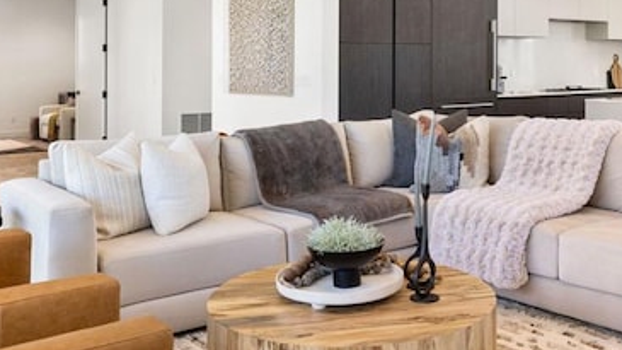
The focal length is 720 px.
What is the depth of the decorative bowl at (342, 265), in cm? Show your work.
Opposite edges: (311, 255), (382, 251)
True size ≈ 22.5 cm
Size in the image = √((382 - 311)² + (255 - 251)²) = 71 px
Distance = focal length × true size / size in the image = 720 × 22.5 / 71 = 228.2 cm
